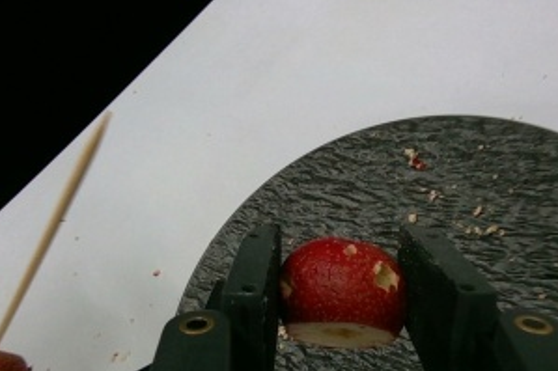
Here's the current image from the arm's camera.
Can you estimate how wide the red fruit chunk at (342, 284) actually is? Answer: approximately 2.6 cm
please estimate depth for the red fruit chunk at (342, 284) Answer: approximately 8.5 cm
